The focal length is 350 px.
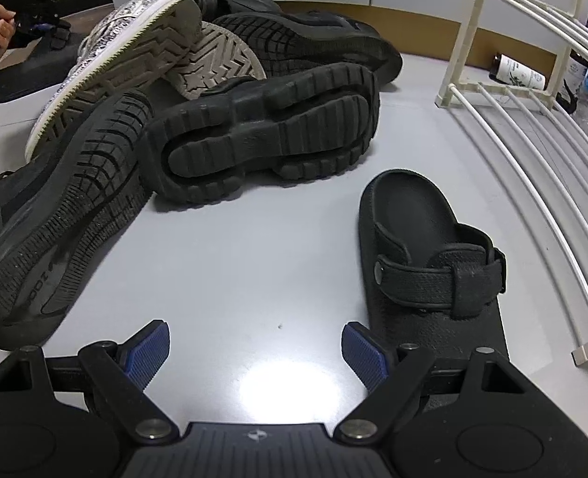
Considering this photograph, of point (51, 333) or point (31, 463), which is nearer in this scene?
point (31, 463)

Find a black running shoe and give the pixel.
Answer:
(55, 228)

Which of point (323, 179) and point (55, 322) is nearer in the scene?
point (55, 322)

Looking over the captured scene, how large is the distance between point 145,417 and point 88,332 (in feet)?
0.871

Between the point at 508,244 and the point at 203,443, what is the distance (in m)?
0.379

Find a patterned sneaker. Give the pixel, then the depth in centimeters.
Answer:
[130,48], 32.3 centimeters

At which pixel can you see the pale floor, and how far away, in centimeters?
(243, 264), 31.4 centimeters

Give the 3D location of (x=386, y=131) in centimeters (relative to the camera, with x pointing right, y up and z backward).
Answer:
(12.3, 14.0, -43.4)

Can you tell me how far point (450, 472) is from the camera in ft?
0.146

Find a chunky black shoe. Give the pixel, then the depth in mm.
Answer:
(262, 148), 332 mm

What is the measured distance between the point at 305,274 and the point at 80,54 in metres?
0.394

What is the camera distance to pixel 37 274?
0.234m

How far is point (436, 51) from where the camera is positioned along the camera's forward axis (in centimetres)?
57.2

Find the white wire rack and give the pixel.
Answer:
(544, 115)

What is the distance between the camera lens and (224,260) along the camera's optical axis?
12.48 inches

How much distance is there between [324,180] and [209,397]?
0.248m

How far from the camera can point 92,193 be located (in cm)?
27.8

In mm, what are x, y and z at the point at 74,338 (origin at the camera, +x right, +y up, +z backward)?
(-198, -91, -263)

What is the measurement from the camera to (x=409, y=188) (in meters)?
0.324

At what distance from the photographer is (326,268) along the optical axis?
0.314 m

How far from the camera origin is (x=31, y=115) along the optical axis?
495 millimetres

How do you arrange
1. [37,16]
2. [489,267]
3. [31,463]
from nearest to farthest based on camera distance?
[31,463] < [489,267] < [37,16]
